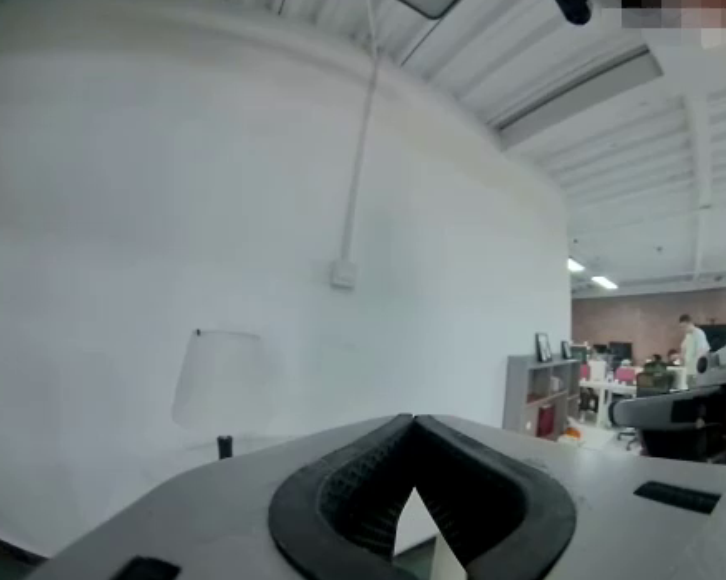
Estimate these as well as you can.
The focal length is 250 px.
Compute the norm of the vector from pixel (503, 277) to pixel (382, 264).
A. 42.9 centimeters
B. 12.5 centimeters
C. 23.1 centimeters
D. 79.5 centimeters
D.
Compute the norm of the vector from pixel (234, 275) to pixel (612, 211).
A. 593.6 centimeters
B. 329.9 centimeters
B.
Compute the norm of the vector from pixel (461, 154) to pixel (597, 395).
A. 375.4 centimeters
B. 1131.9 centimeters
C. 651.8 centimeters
A.
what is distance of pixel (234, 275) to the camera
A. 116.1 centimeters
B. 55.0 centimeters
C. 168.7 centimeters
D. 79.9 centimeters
D.
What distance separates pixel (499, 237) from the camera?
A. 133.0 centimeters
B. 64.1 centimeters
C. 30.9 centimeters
A.
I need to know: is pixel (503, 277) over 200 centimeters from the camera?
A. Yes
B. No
B.
